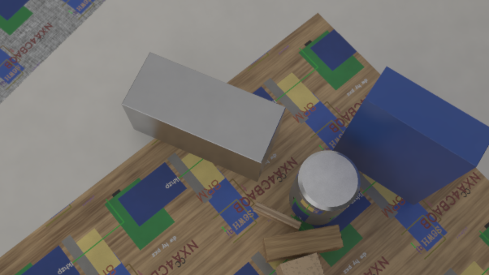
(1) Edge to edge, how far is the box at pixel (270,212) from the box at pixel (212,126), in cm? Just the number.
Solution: 3
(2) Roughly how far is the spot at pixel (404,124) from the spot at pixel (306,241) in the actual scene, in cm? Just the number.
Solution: 20
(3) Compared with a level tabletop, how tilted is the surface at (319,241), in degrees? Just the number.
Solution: 0
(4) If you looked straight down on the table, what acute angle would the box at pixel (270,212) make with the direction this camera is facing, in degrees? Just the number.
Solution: 69
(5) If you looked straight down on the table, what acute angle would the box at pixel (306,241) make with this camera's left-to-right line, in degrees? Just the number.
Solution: 11
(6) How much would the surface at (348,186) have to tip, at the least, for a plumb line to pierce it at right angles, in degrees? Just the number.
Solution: 0
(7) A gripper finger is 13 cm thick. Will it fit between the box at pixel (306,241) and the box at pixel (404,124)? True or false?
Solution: false
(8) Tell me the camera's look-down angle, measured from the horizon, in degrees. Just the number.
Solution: 71
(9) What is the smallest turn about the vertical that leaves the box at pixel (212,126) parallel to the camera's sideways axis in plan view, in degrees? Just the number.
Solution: 23
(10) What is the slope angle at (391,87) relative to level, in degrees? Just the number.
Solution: 0
